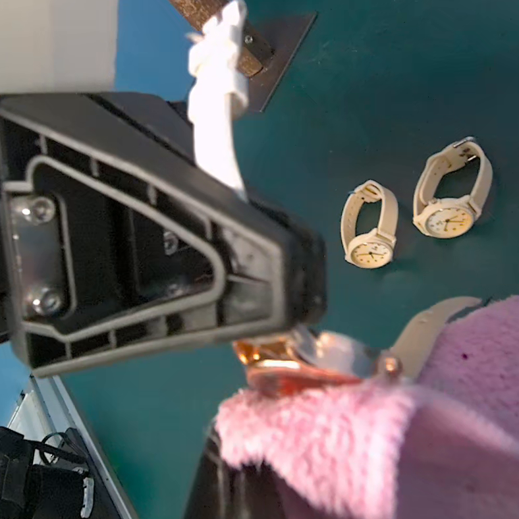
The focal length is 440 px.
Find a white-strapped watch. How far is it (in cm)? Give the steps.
Pixel: (369, 248)
Edges: (364, 268), (372, 181)
Span in the image = √((372 - 364)² + (268 - 181)²) = 87 px
True span ≈ 6.9 cm
Depth = focal length × true span / span in the image = 440 × 6.9 / 87 = 34.9 cm
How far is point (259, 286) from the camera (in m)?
0.081
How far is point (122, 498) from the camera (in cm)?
43.8
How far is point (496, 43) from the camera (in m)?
0.362
